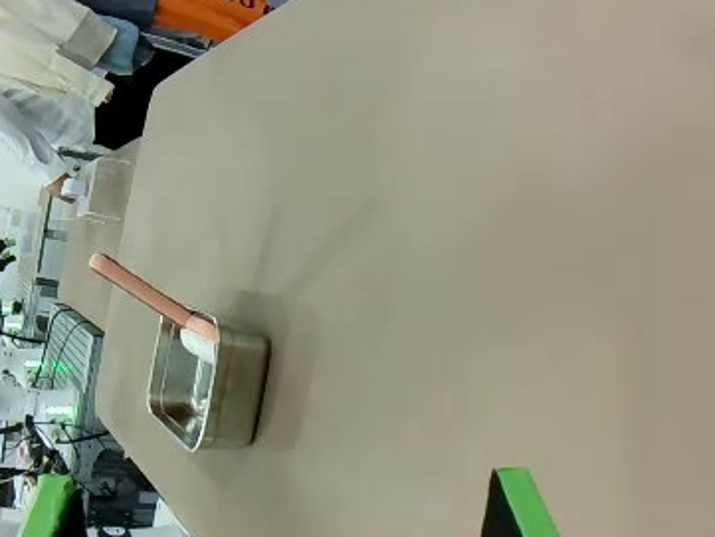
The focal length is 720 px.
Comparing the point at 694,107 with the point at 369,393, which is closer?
the point at 694,107

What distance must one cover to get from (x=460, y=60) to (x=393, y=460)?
0.276 meters

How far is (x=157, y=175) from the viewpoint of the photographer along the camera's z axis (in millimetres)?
1088

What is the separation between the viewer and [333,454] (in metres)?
0.526

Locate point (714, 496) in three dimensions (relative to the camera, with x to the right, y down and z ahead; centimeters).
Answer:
(15.5, 9.5, 27.2)

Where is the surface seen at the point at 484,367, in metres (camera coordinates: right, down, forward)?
(0.074, 0.057, 0.411)

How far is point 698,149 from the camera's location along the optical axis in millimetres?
313

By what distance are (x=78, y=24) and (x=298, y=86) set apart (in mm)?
1277

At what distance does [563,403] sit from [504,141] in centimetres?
16.6

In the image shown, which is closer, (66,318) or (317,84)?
(317,84)

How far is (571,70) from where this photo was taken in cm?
39.3

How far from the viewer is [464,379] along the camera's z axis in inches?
16.68

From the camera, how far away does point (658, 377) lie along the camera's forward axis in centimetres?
31.1

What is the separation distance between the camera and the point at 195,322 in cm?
64.6

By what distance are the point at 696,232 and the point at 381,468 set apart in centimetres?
26.5

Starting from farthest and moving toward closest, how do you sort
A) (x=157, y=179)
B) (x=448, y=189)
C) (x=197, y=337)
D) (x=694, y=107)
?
(x=157, y=179) → (x=197, y=337) → (x=448, y=189) → (x=694, y=107)

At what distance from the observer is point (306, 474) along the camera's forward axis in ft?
1.811
